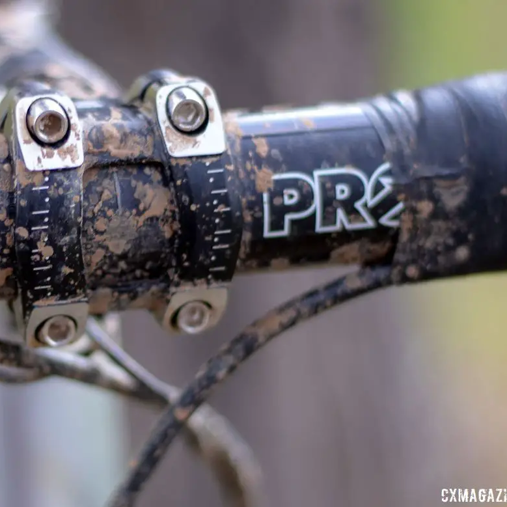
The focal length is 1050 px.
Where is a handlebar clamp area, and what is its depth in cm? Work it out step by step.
Position in the image: (194, 197)
Edges: (181, 77), (209, 327)
Size in the image = sqrt((209 - 181)**2 + (327 - 77)**2) = 252 px
Physical size ~ 4.9 cm
Depth = focal length * physical size / size in the image = 1050 * 4.9 / 252 = 20.4 cm
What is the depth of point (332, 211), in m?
0.210
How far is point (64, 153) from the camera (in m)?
0.198
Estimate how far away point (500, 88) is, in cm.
21.1
